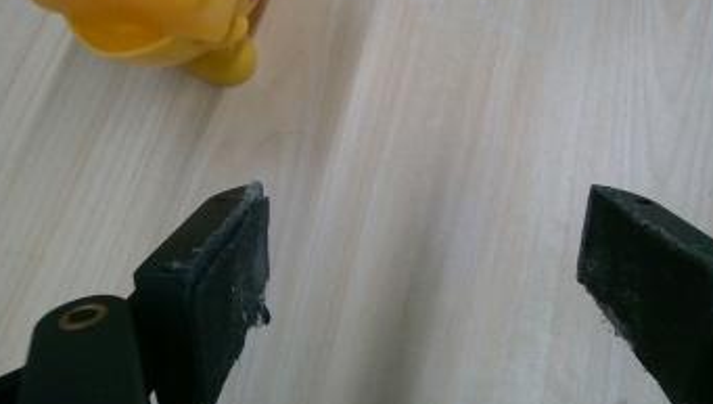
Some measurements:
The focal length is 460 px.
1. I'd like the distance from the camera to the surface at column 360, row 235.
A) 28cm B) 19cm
B)
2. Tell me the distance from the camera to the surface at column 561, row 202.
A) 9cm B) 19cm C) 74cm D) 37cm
B)
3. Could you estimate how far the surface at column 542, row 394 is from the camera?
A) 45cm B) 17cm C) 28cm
B)
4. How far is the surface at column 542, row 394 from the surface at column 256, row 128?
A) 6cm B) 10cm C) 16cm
C)
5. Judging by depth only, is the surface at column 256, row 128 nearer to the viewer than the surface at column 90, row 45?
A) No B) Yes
A)
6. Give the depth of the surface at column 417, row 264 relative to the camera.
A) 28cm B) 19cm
B)
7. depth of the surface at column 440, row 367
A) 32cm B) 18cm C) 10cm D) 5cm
B)
